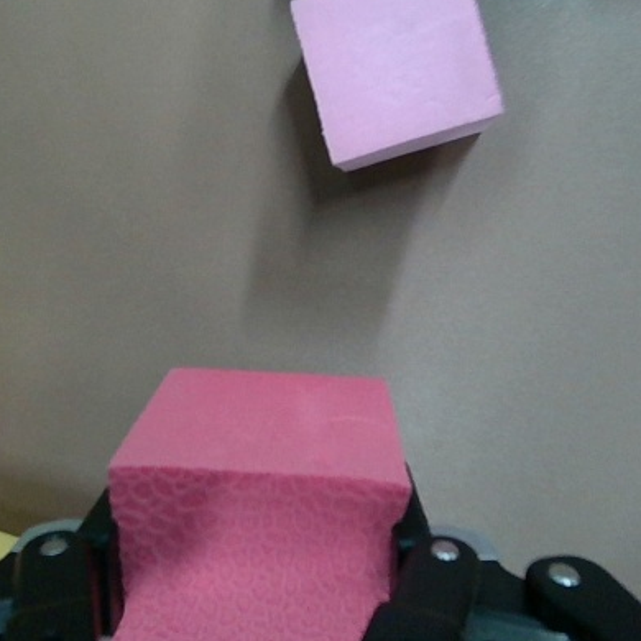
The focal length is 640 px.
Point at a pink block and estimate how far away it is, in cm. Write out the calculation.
Location: (393, 41)
Endpoints: (310, 82), (484, 33)
Span in pixels = sqrt((484 - 310)^2 + (82 - 33)^2) = 181 px
Actual span: about 6.1 cm
Depth = focal length * actual span / span in pixels = 640 * 6.1 / 181 = 21.6 cm
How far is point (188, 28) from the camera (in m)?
0.289
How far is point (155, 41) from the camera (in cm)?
29.3
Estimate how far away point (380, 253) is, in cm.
28.7
